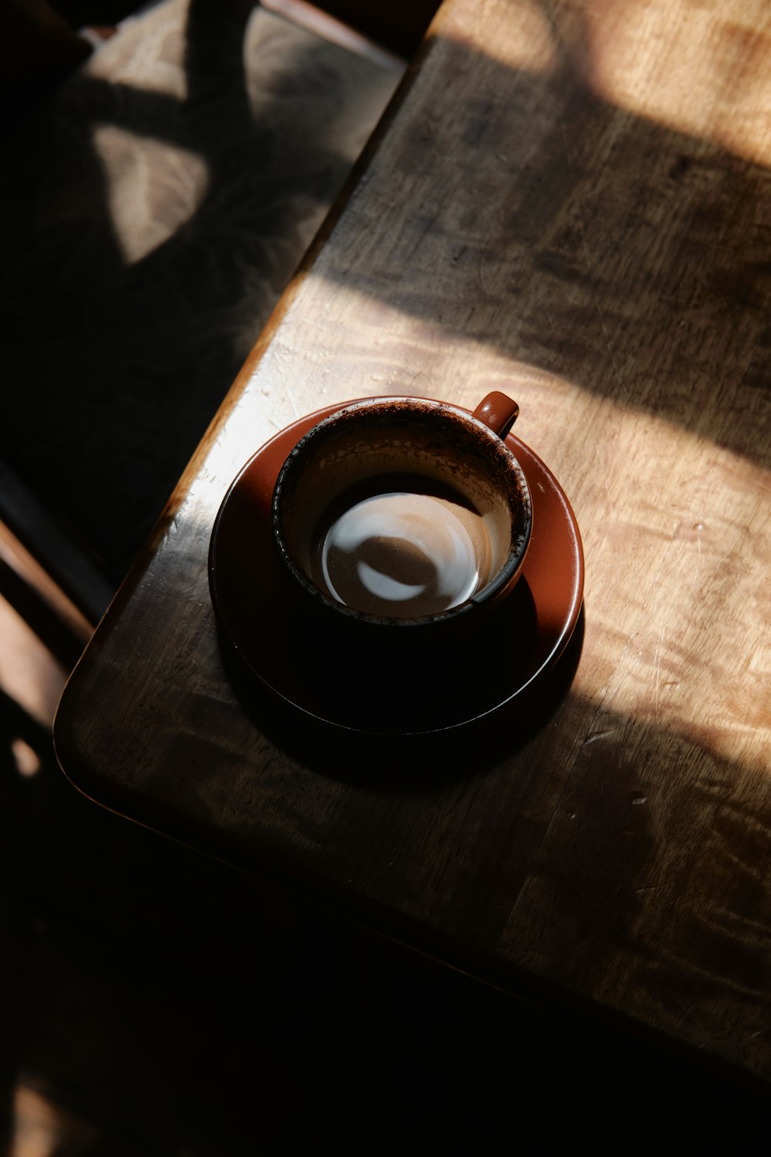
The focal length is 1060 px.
The camera's distance to the saucer seen at (372,675) comes out to 40.8 centimeters.
The breadth of the coffee cup is about 9.7 centimeters.
Width-wise, the saucer seen at (372,675) comes in at 13.8 centimeters.
